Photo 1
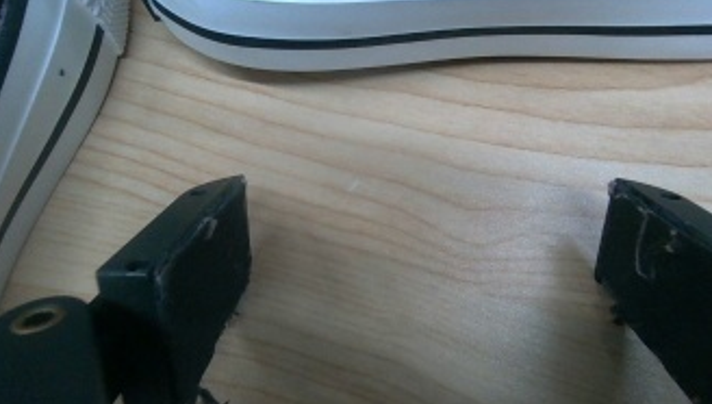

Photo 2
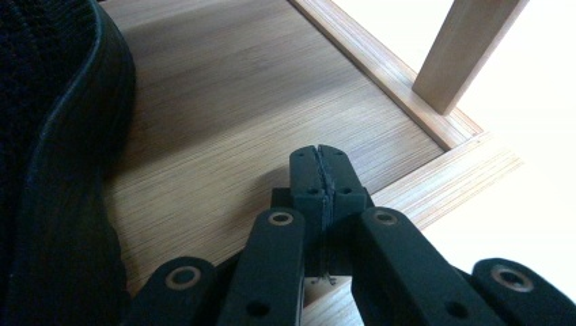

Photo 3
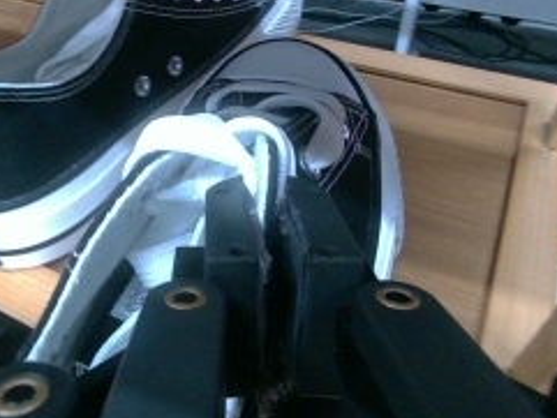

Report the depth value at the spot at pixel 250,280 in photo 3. 7.8 cm
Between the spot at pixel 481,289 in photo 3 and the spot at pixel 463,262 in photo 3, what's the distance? 1.3 cm
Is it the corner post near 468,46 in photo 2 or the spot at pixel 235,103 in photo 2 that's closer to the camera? the corner post near 468,46 in photo 2
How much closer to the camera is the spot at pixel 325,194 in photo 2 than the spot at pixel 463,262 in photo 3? 12.2 cm
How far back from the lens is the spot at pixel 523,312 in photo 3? 17.8 cm
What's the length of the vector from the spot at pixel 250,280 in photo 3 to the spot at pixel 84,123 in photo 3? 12.2 cm
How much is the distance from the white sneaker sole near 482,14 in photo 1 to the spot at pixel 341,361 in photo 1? 8.1 cm
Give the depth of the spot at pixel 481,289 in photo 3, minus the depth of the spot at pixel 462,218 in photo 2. 7.6 cm
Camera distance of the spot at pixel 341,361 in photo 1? 9.7 cm
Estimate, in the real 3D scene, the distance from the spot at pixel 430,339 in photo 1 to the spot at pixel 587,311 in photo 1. 3.4 cm
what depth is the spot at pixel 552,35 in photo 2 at 18.1 cm
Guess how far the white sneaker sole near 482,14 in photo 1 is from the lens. 10.3 cm
